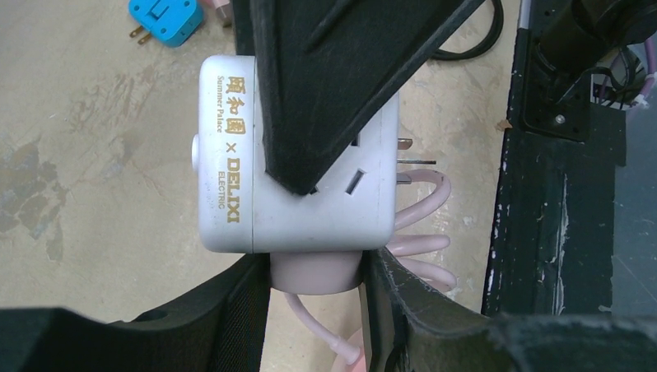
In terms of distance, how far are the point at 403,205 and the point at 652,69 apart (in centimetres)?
32.3

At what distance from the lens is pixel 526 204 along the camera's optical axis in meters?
0.333

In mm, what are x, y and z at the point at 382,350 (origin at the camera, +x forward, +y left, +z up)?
(90, -14, -42)

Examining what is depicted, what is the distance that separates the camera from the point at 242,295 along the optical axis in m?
0.090

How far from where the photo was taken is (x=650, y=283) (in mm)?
312

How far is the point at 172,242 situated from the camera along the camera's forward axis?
31.2 centimetres

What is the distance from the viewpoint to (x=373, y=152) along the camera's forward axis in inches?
4.02

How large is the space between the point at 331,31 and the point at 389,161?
4.0 cm

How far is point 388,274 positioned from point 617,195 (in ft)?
1.168

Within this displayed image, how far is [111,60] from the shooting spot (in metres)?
0.362

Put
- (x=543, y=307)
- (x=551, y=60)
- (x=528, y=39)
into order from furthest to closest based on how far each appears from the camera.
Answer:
1. (x=528, y=39)
2. (x=551, y=60)
3. (x=543, y=307)

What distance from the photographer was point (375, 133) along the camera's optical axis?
0.334ft

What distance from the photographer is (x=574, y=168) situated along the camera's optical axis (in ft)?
1.125

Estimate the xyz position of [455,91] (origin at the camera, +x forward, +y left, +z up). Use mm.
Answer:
(370, -135, 100)

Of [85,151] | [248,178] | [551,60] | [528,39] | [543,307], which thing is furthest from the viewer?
[528,39]

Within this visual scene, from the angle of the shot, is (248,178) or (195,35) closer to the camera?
(248,178)

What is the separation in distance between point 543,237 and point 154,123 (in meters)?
0.386

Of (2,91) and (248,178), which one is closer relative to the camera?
(248,178)

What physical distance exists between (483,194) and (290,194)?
0.288 metres

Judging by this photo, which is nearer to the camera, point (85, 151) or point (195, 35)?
point (85, 151)

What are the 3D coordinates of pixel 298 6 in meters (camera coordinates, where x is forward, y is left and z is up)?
(0.080, 0.007, 0.041)

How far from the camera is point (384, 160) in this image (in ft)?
0.337

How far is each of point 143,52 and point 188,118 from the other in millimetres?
91
